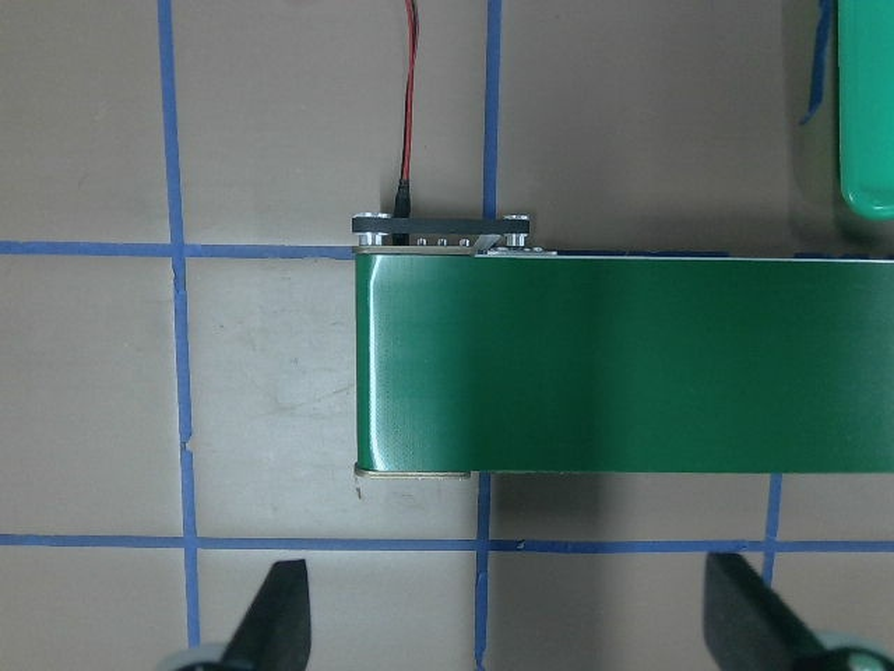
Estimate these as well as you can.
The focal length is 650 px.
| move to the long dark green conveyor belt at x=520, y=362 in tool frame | 33 mm to the right / 9 mm up / 283 mm forward. |
